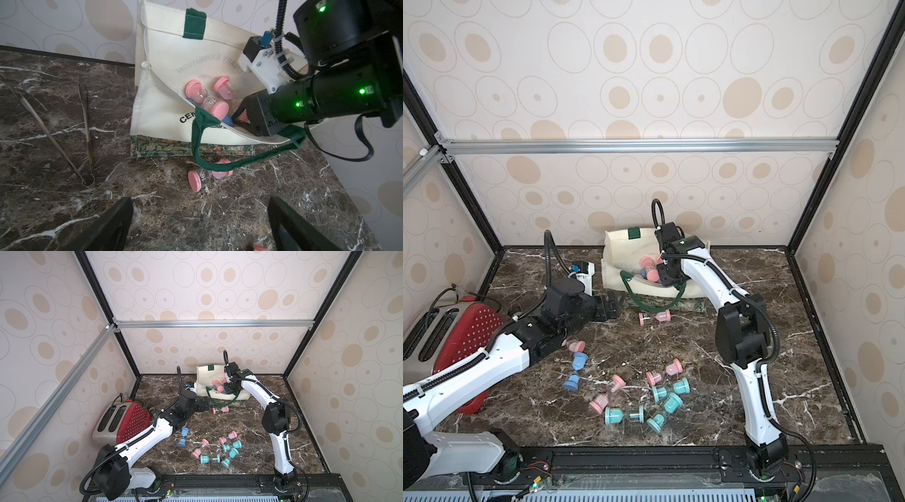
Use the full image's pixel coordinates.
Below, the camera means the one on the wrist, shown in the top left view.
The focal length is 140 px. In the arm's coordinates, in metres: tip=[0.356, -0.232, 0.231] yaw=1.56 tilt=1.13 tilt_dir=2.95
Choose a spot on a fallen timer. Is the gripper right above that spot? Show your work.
Fallen timer: pixel (209, 176)
Where the gripper would land: (157, 223)
Error right in the picture ≈ 0.093 m
Error up in the picture ≈ 0.083 m
Picture right, in the arm's axes = (cos(yaw), sin(yaw)) = (cos(1.56), sin(1.56)) = (0.011, 1.000)
Picture up, in the arm's axes = (-sin(yaw), cos(yaw)) = (-1.000, 0.011)
Move = error right * picture right + error up * picture up = 0.093 * (0.011, 1.000) + 0.083 * (-1.000, 0.011) = (-0.082, 0.094) m
Target = tip + move = (0.356, -0.232) + (-0.082, 0.094) = (0.274, -0.138) m
Length of the move = sqrt((-0.082)^2 + 0.094^2) = 0.125 m
Lined up (within 0.02 m)? 0.125 >= 0.02, so no
